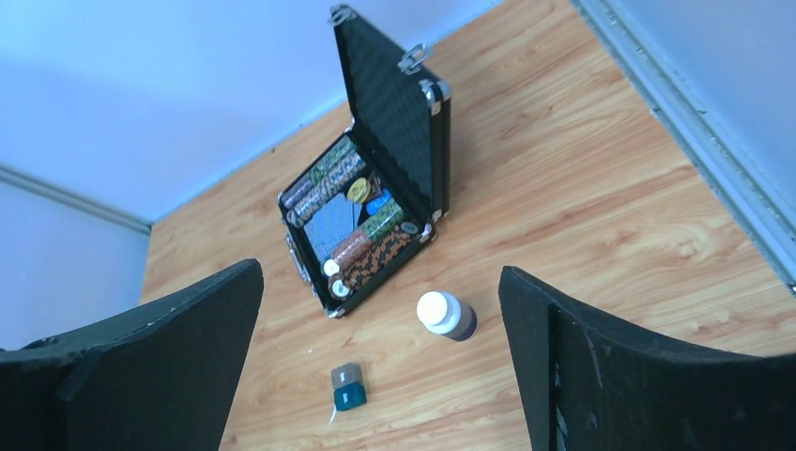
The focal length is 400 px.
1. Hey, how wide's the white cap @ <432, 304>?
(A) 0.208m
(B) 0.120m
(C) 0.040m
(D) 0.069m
C
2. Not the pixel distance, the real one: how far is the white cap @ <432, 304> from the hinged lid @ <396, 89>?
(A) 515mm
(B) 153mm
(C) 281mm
C
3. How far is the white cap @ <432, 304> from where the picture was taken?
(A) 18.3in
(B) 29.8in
A
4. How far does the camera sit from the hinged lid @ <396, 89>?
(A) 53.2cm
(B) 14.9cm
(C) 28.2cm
A
